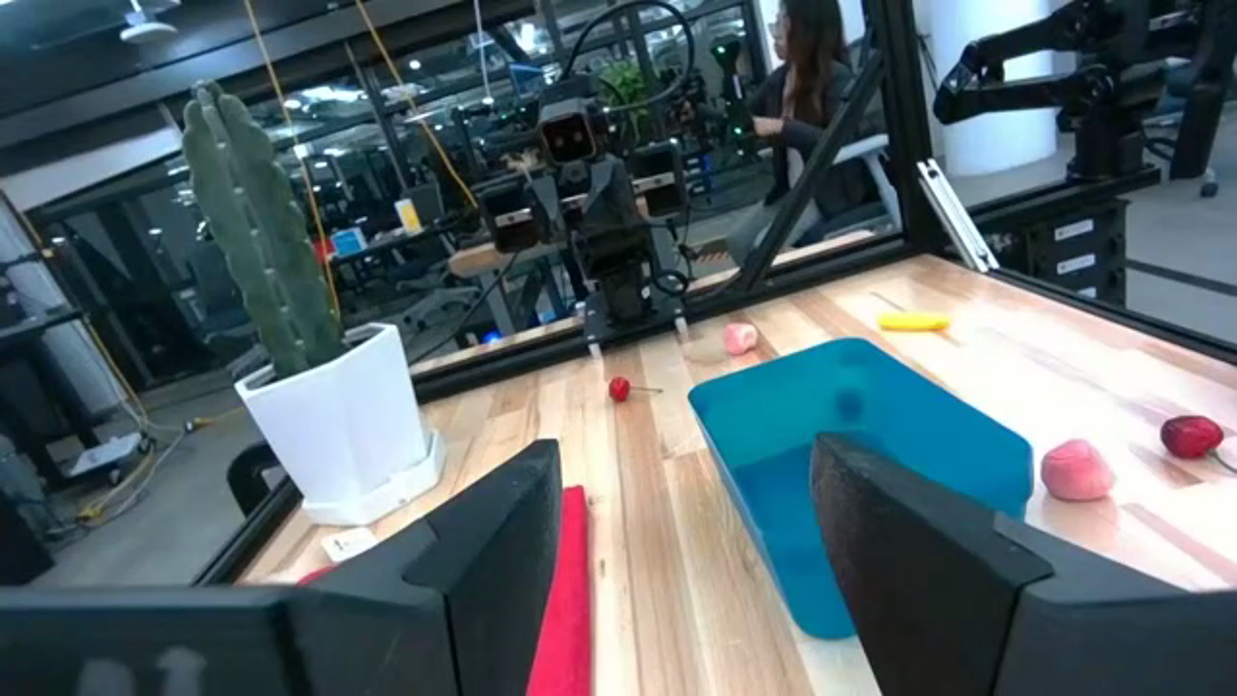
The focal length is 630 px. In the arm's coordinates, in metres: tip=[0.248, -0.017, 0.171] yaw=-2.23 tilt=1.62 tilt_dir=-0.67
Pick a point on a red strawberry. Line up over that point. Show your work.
Red strawberry: at (1191, 435)
Where the gripper would land: below the picture
Offset right in the picture ≈ 0.258 m
Offset up in the picture ≈ 0.210 m
Picture right, in the arm's axes = (cos(yaw), sin(yaw)) = (cos(-2.23), sin(-2.23)) = (-0.612, -0.790)
Picture up, in the arm's axes = (-sin(yaw), cos(yaw)) = (0.790, -0.612)
Move = offset right · picture right + offset up · picture up = 0.258 · (-0.612, -0.790) + 0.210 · (0.790, -0.612) = (0.008, -0.332) m
New position = tip + move = (0.248, -0.017) + (0.008, -0.332) = (0.256, -0.349) m
Distance to move = √(0.008² + (-0.332)²) = 0.332 m
Lined up before the move (within 0.02 m)? 0.332 ≥ 0.02, so no
